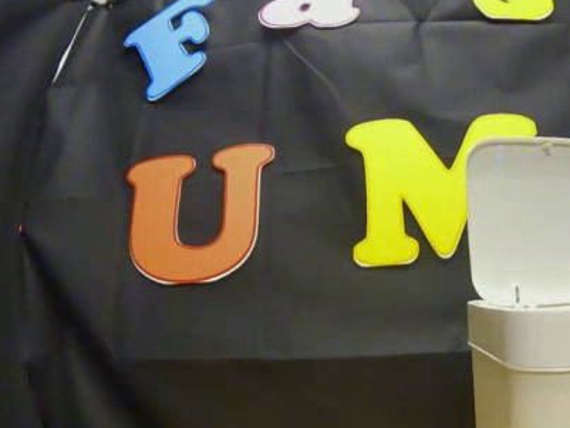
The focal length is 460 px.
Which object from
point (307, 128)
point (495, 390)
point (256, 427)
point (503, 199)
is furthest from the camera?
point (307, 128)

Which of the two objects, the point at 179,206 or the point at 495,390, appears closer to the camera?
the point at 495,390

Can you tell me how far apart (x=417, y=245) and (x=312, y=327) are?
0.739ft

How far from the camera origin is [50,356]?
0.773 m

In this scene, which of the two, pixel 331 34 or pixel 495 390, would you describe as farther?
pixel 331 34

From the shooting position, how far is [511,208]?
1.317ft

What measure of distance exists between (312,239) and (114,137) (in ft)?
1.648

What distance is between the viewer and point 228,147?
2.764 ft

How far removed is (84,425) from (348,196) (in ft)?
2.285

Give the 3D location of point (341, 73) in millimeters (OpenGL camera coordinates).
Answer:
(95, 312, -839)

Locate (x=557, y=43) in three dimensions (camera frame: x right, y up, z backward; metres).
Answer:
(0.524, 0.446, -0.771)

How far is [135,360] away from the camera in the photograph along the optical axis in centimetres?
74.5

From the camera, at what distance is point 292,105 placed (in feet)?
2.760

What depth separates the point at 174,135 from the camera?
88.2cm

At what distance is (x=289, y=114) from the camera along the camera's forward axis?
0.836 metres

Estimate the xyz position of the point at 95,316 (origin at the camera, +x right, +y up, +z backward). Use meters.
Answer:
(-0.360, -0.193, -0.781)

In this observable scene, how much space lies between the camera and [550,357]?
0.723ft

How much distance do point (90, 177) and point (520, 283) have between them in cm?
81.0

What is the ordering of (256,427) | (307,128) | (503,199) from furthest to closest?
(307,128)
(256,427)
(503,199)

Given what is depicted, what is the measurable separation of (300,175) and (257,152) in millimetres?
98

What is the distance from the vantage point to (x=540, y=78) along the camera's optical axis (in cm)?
75.6

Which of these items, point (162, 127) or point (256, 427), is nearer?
point (256, 427)

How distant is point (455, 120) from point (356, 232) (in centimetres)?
29.2
